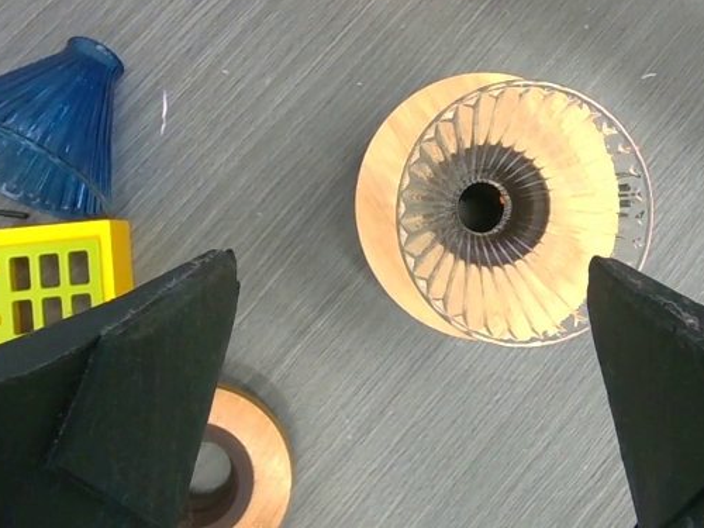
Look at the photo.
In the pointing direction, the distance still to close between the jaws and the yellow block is 0.09 m.
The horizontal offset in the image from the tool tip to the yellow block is 0.18 m to the left.
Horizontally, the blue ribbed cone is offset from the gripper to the left.
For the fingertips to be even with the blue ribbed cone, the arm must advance 0.11 m.
